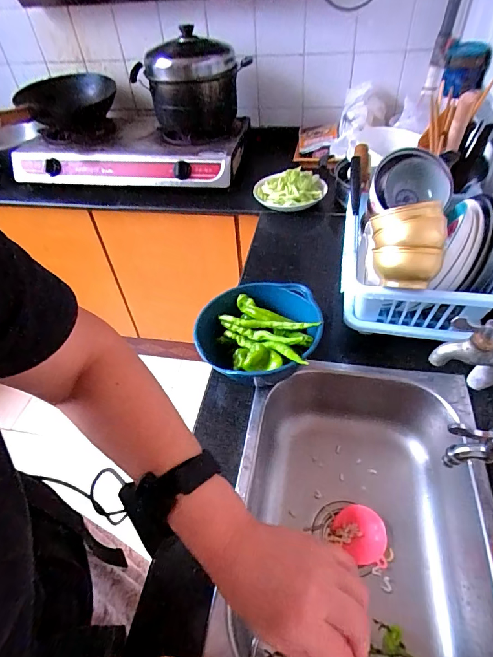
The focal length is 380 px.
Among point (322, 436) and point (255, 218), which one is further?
point (255, 218)

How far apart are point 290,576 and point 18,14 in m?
2.036

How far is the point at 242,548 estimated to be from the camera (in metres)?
0.305

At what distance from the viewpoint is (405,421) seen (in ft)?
2.233

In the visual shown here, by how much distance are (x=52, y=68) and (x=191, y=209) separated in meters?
0.995

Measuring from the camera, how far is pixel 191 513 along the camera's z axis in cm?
31.4

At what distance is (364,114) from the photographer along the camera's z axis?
1.183 m

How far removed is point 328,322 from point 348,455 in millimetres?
264

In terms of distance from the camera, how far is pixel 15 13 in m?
1.455

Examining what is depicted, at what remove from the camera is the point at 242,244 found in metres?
1.259

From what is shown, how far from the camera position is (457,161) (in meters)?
0.732

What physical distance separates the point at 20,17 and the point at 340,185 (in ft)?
4.735

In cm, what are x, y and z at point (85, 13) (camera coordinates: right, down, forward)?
(-60.5, -118.4, 142.0)

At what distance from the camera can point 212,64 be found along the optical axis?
114.5 centimetres

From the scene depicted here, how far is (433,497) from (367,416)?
0.165 m

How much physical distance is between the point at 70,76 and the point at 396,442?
5.862 feet

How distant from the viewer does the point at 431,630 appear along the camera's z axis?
52.2 centimetres

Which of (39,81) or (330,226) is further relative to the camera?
(39,81)

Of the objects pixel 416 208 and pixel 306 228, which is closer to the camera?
pixel 416 208

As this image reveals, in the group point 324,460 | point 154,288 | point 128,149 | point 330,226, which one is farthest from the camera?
point 154,288

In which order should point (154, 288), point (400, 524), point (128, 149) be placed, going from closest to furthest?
point (400, 524), point (128, 149), point (154, 288)

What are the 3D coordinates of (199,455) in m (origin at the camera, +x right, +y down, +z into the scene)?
(-0.043, 0.118, 0.350)

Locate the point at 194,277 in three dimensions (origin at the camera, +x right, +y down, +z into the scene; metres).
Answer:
(-0.204, -0.199, 1.478)
